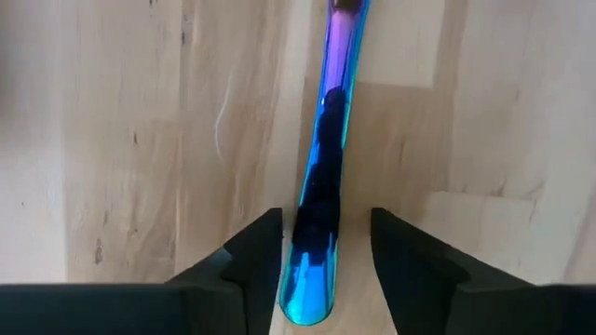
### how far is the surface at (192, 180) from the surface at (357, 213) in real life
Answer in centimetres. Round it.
6cm

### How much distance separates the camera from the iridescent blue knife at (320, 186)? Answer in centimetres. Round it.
11cm

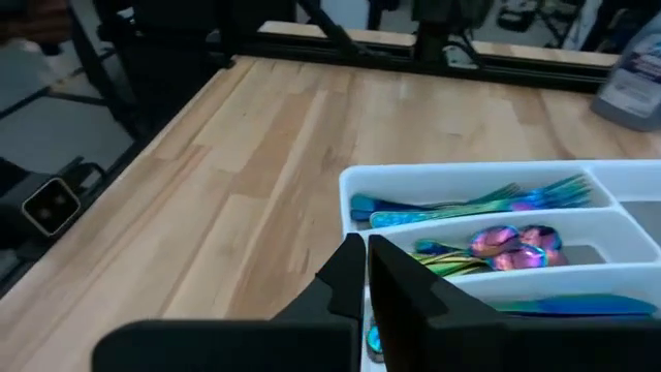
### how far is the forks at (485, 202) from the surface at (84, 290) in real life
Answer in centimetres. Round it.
39cm

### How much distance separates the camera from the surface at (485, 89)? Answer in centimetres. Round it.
56cm

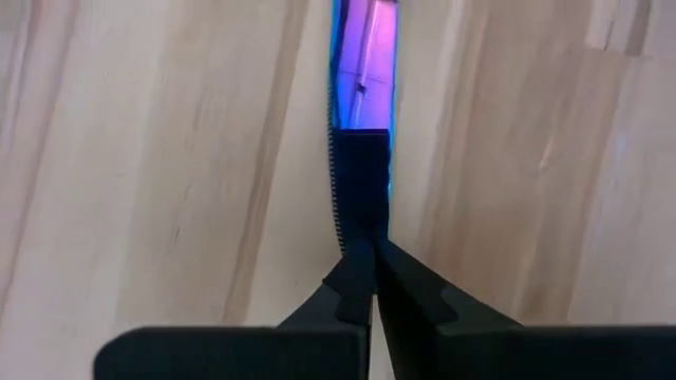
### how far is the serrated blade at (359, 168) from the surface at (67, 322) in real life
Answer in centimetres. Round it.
11cm

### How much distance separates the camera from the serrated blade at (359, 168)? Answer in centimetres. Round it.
10cm

